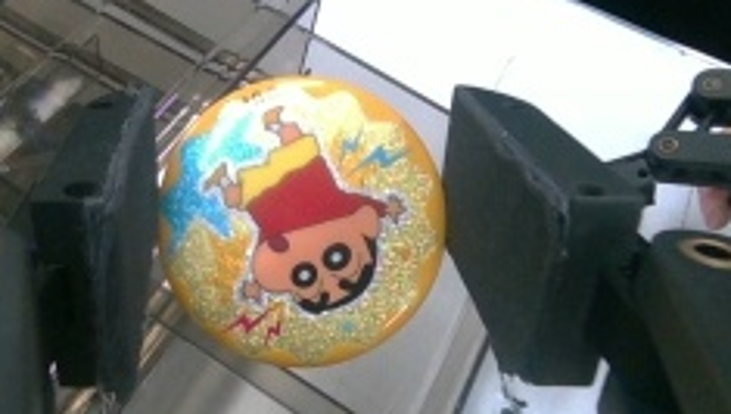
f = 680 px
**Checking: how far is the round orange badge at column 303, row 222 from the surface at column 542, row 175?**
approximately 3.0 centimetres

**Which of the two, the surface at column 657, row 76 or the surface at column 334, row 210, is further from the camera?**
the surface at column 657, row 76

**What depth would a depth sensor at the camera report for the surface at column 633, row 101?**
approximately 34.0 centimetres

